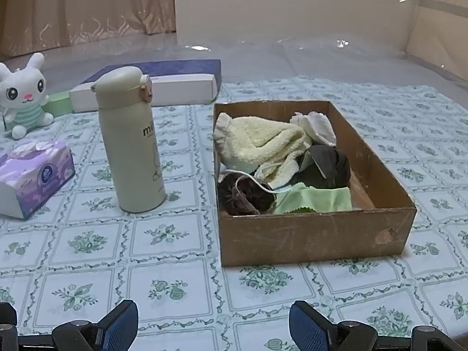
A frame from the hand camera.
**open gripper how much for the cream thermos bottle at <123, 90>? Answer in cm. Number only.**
6.5

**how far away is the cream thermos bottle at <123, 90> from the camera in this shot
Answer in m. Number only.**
0.364

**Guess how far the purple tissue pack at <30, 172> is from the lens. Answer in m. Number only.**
0.443

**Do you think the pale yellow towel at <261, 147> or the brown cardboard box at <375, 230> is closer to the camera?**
brown cardboard box

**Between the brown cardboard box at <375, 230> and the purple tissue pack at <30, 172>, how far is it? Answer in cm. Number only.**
45.2

